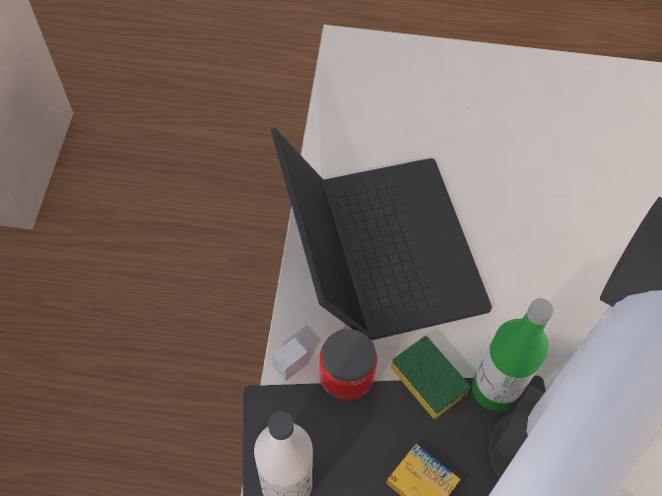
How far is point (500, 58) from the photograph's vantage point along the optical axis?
1661mm

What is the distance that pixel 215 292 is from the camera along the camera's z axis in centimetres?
234.7

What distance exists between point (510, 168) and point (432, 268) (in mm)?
269

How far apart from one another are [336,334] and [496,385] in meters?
0.249

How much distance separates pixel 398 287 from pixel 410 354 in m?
0.132

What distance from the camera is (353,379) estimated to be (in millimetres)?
1226

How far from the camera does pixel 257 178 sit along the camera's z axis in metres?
2.540

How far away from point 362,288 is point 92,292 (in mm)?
1198

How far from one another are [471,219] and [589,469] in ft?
2.851

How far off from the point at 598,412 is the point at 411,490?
0.612 meters

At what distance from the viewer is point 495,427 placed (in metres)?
1.255

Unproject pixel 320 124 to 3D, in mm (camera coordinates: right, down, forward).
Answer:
(-20, -235, 1569)

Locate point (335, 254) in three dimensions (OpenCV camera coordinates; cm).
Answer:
(0.7, 1.0, 135.0)

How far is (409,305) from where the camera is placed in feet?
4.506

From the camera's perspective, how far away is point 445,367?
1298mm

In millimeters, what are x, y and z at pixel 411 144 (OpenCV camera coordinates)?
(151, -195, 1551)

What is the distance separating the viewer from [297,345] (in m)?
1.293

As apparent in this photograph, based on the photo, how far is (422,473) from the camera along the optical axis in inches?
48.13
